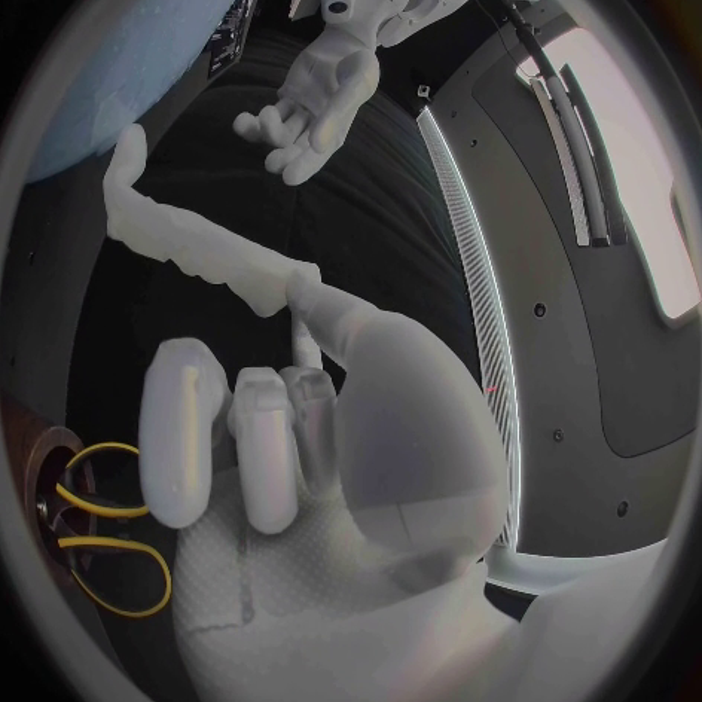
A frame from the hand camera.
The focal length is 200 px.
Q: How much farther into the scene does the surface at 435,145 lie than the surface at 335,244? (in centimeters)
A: 84.3 cm, approximately.
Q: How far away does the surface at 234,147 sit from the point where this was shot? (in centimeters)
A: It's roughly 53.3 cm from the lens.
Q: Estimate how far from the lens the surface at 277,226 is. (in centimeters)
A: It's about 58.6 cm away.
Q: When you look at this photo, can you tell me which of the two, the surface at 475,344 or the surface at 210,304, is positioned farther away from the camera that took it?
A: My answer is the surface at 475,344.
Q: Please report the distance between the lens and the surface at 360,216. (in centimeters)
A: The surface at 360,216 sits about 81.2 cm away.
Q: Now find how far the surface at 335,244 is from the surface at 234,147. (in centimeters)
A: That's roughly 52.1 cm.
